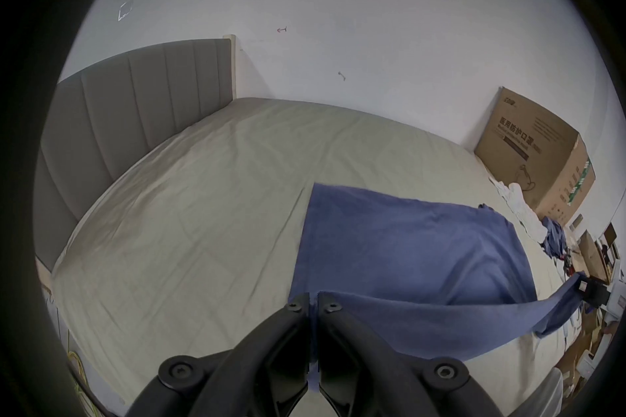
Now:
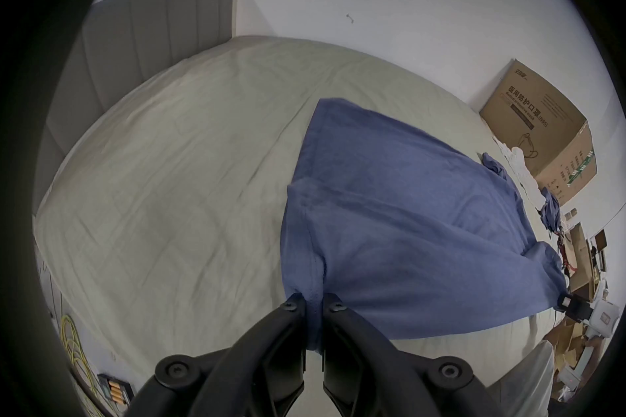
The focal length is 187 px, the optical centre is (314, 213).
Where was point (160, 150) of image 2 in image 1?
[170, 249]
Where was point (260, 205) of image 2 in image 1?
[262, 315]
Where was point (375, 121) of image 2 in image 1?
[365, 209]
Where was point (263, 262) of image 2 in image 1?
hidden
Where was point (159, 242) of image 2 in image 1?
[182, 339]
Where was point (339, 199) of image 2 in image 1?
hidden
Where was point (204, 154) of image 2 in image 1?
[210, 260]
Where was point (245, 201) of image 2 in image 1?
[249, 310]
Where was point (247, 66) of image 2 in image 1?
[245, 145]
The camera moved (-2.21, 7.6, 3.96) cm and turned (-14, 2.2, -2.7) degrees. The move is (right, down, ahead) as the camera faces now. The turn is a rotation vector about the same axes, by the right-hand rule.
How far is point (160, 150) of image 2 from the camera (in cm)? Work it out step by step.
Match in image 1: (170, 249)
Lens distortion: too large to triangulate
Estimated depth ≈ 19.3 cm
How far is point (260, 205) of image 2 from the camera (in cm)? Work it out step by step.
Match in image 1: (262, 315)
Lens distortion: too large to triangulate
Estimated depth ≈ 18.1 cm
